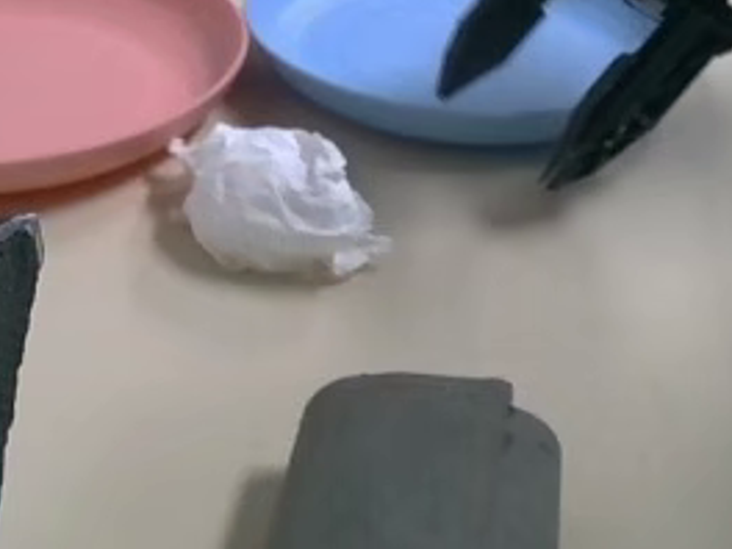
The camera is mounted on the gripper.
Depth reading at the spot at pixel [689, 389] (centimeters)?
31.1cm
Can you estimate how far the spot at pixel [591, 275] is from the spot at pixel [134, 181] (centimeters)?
15.8cm
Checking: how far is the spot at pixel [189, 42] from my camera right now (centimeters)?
44.6cm
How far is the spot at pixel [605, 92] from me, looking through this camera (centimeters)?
36.1cm
